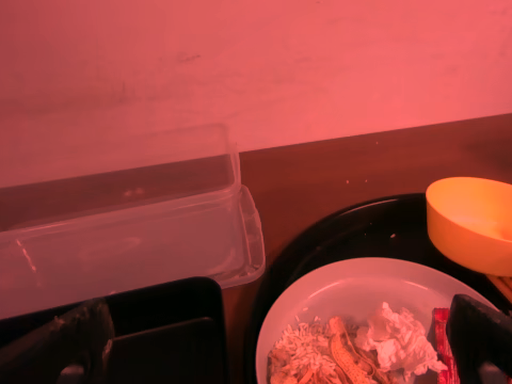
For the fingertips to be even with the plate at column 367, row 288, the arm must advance 17 cm.
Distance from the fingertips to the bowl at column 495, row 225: 34 cm.
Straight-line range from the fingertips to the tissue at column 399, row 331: 21 cm.
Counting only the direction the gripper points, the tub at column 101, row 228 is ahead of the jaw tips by 17 cm.
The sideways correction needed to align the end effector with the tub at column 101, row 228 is 15 cm left.
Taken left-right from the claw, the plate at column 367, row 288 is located 8 cm right.
